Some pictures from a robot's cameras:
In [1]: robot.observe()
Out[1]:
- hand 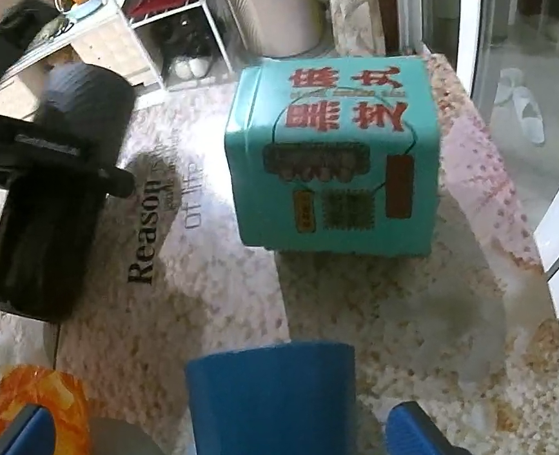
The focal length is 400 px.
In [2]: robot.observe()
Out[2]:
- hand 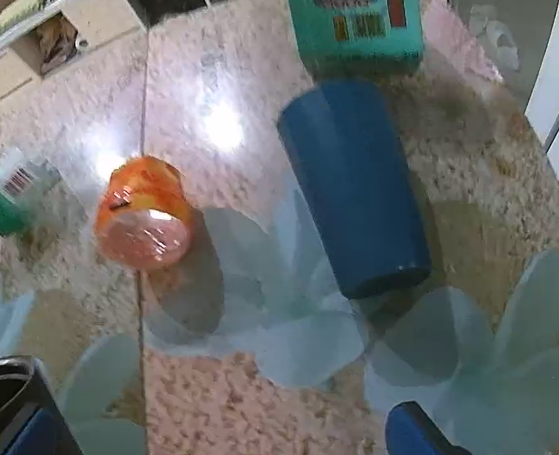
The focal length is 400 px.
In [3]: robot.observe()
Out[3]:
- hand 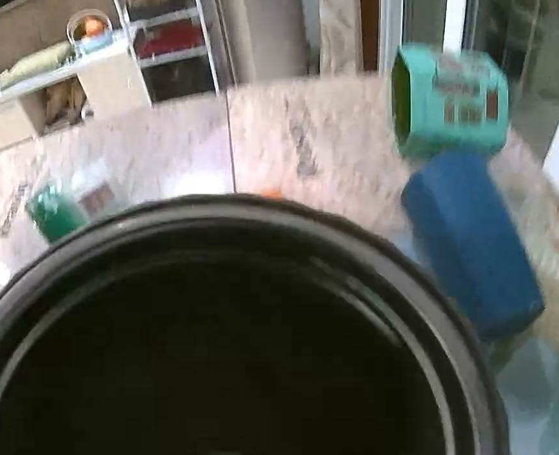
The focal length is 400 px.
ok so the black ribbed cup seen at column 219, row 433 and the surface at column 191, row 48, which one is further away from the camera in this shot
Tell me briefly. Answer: It would be the surface at column 191, row 48.
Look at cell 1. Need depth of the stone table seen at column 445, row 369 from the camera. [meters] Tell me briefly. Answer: The depth is 0.185 meters.
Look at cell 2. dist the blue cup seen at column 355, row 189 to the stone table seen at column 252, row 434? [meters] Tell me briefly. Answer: Straight line: 0.154 meters.
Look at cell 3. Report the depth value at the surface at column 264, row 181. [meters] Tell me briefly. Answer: Around 0.341 meters.
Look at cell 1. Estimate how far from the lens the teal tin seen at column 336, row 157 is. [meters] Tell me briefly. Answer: The depth is 0.155 meters.
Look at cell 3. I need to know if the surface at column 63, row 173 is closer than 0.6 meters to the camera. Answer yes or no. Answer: yes
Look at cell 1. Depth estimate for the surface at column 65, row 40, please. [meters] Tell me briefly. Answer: Looks like 1.340 meters.
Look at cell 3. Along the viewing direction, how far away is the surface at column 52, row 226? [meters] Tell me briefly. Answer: About 0.278 meters.
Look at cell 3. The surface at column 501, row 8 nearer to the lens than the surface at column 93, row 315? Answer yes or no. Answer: no
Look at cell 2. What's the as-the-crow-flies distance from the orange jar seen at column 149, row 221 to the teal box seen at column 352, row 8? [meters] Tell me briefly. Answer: Roughly 0.196 meters.
